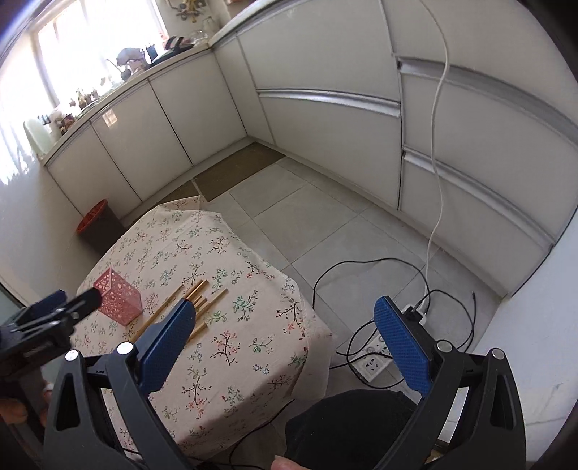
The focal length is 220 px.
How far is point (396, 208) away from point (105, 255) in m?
0.961

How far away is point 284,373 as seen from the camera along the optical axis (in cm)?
26.6

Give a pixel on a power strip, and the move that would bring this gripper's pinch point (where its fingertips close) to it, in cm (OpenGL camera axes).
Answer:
(376,358), offset (20.6, -23.6, -29.6)

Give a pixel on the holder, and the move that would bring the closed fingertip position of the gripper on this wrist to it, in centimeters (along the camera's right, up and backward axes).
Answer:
(117, 302), offset (-33.6, -9.0, -21.0)

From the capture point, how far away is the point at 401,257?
0.601m

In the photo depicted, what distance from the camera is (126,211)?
115.8 cm

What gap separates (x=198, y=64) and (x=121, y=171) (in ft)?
2.536

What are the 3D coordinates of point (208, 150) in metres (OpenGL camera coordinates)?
(-0.487, 0.559, -1.279)

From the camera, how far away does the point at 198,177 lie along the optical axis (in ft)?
4.333

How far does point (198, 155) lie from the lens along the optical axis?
4.137 ft

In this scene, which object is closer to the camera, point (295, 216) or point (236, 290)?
point (236, 290)

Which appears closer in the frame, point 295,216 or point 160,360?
point 160,360

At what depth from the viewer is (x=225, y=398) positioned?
24.7cm

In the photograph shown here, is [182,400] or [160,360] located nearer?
[160,360]

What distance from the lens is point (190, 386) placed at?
26.7 cm

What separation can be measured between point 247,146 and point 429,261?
1304 mm

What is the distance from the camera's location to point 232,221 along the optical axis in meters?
0.931

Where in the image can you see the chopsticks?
(197,300)

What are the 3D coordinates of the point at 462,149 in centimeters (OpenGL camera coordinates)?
(34.4, 17.5, -30.3)

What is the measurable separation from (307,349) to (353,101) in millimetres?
573
